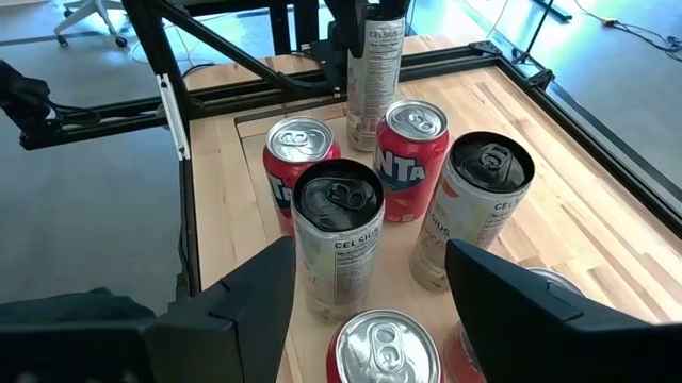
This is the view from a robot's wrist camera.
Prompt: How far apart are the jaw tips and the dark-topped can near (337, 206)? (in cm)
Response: 9.1 cm

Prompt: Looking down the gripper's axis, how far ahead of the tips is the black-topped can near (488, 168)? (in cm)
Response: 11.9 cm

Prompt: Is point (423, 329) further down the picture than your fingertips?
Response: Yes

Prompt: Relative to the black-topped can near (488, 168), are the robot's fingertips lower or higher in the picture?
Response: Lower

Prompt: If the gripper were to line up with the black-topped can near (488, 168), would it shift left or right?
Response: Right

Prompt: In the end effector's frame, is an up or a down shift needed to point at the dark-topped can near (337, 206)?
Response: Down

